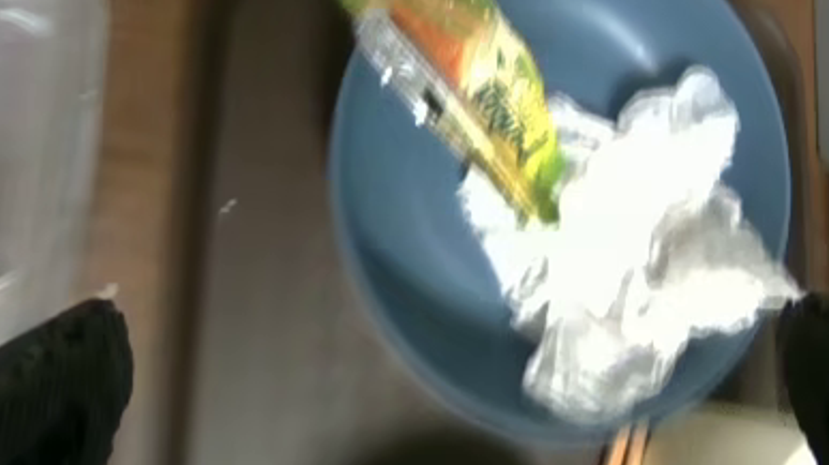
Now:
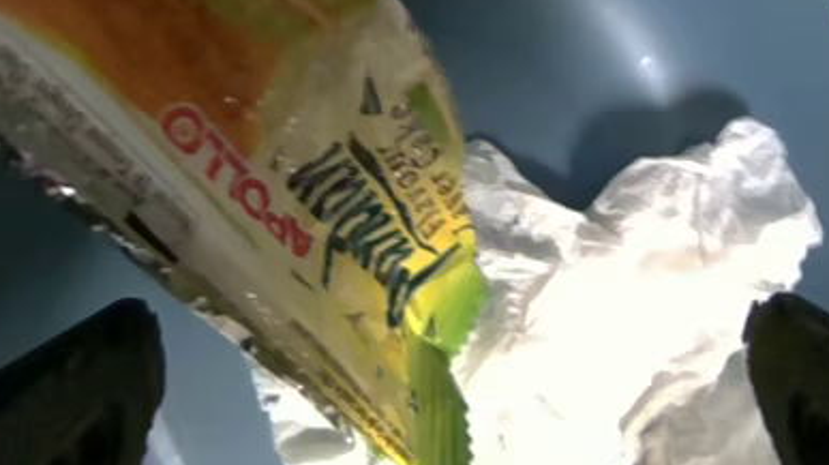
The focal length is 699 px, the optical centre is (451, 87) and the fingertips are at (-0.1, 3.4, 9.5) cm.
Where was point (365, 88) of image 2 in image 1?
[498, 55]
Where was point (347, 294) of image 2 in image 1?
[500, 149]
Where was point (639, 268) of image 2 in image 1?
[643, 144]
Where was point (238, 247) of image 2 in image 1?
[460, 116]
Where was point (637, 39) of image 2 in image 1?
[631, 38]
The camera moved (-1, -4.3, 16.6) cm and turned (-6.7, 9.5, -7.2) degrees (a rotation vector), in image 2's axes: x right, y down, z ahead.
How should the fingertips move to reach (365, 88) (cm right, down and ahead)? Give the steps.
Same point in image 1: (498, 55)
Lens distortion: small
With the camera's turn undone = (498, 55) rotated by (6.7, -9.5, 7.2) degrees = (391, -29)
Shift in y = -29 − 88 = -117 px
Pixels from centre = -29 − 87 = -116 px
Depth = (focal length × move down − pixels from centre × move ahead) ÷ shift = (699 × (-4.3) − (-116) × 16.6) ÷ (-117) = (-3005.7 − (-1925.6)) ÷ (-117) = -1080.1 ÷ (-117) = 9.2 cm
Right of the camera = (x − centre x) × depth ÷ focal length = (365 − 451) × 9.2 ÷ 699 = -1.1 cm
Down from the camera = (y − centre y) × depth ÷ focal length = (88 − 87) × 9.2 ÷ 699 = 0.0 cm
Offset = (right, down, depth) − fingertips = (-1.1, 0.0, 9.2) − (-0.1, 3.4, 9.5) = (-1.0, -3.4, -0.3) cm
Is that point where the fingertips would close? no
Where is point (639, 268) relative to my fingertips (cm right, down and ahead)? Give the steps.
Same point in image 1: (643, 144)
Lens distortion: small
With the camera's turn undone = (643, 144) rotated by (6.7, -9.5, 7.2) degrees = (519, 77)
Shift in y = 77 − 268 = -191 px
Pixels from centre = 77 − 87 = -10 px
Depth = (focal length × move down − pixels from centre × move ahead) ÷ shift = (699 × (-4.3) − (-10) × 16.6) ÷ (-191) = (-3005.7 − (-166)) ÷ (-191) = -2839.7 ÷ (-191) = 14.9 cm
Right of the camera = (x − centre x) × depth ÷ focal length = (639 − 451) × 14.9 ÷ 699 = 4.0 cm
Down from the camera = (y − centre y) × depth ÷ focal length = (268 − 87) × 14.9 ÷ 699 = 3.9 cm
Offset = (right, down, depth) − fingertips = (4.0, 3.9, 14.9) − (-0.1, 3.4, 9.5) = (4.1, 0.5, 5.4) cm
Is that point where the fingertips would close? no
